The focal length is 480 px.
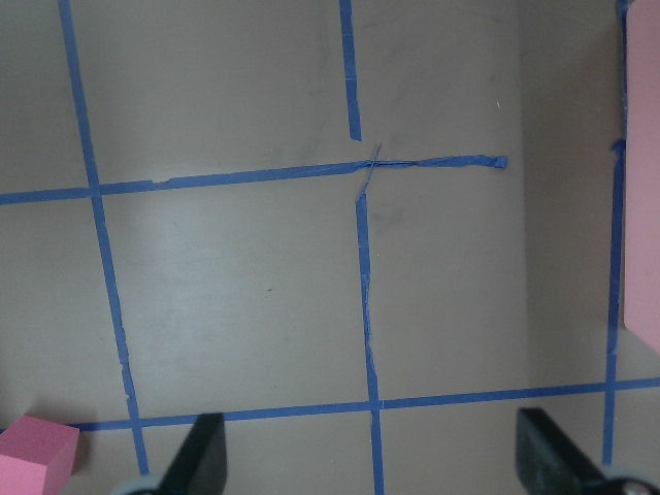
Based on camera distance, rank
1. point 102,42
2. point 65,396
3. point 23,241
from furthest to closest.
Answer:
point 65,396, point 23,241, point 102,42

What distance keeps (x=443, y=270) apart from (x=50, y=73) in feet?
1.30

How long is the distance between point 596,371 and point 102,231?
49.8 centimetres

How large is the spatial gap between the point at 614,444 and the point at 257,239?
41.9 cm

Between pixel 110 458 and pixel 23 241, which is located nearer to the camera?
pixel 23 241

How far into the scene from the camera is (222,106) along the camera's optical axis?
16.74 inches

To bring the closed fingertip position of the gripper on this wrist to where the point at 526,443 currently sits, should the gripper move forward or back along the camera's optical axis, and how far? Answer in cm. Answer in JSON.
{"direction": "back", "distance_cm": 2.2}

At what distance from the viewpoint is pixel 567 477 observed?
113 mm

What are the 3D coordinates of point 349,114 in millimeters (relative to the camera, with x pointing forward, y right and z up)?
(426, 16, 120)

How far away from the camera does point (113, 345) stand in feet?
1.54

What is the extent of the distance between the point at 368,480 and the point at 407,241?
255 millimetres

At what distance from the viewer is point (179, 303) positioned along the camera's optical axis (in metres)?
0.46

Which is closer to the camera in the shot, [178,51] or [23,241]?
[178,51]

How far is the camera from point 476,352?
47.0 centimetres

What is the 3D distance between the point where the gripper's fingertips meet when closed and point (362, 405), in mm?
337

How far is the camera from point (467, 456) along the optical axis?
0.49 meters

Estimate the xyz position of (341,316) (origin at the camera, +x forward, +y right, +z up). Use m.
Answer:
(0.464, 0.010, -0.065)

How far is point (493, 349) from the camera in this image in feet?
1.54

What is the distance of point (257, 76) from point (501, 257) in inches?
10.93

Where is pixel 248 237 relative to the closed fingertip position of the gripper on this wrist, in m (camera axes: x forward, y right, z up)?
(0.288, -0.090, 0.069)

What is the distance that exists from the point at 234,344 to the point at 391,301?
0.522 ft

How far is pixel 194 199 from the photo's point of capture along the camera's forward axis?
17.40 inches

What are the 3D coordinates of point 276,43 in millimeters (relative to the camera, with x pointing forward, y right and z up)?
(415, -47, 178)

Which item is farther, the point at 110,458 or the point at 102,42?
the point at 110,458

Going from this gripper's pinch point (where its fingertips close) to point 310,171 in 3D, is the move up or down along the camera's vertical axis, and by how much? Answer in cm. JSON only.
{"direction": "up", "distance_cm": 12.8}

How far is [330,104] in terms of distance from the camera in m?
0.42

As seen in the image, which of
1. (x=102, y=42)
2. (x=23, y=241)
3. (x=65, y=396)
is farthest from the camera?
(x=65, y=396)
